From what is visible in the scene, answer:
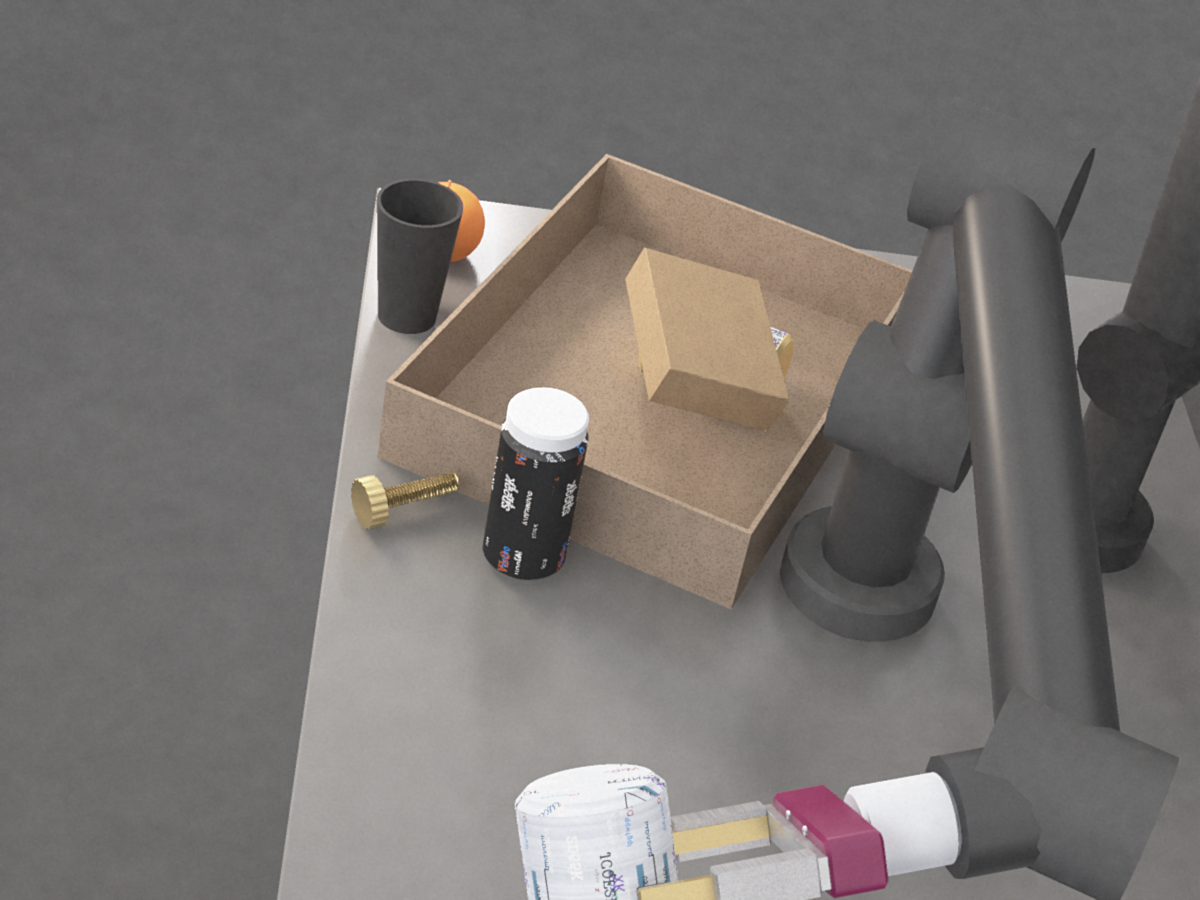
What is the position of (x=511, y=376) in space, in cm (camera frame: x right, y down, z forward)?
(-7.2, -6.0, 175.4)

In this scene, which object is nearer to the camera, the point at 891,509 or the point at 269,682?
the point at 891,509

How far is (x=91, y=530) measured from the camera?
2520 mm

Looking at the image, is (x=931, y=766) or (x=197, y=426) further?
(x=197, y=426)

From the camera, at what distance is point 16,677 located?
7.634 ft

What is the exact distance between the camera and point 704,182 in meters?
3.318

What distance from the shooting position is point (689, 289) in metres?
1.699

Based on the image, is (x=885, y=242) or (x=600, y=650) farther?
(x=885, y=242)

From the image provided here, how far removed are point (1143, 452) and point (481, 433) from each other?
1.648 ft

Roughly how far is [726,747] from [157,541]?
121.4 cm

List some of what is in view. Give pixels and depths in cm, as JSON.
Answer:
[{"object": "box", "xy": [705, 340], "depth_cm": 166.0}, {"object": "jar", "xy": [536, 483], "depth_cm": 150.8}]

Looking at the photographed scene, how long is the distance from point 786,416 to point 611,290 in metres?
0.208

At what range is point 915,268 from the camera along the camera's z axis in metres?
1.482

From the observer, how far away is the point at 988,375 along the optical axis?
53.09 inches

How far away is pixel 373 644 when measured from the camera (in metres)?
1.501

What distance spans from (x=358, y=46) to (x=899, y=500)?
2.159 meters

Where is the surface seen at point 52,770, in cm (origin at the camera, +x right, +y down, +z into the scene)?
(-57.2, 33.5, 223.6)

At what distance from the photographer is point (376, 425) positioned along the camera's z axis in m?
1.685
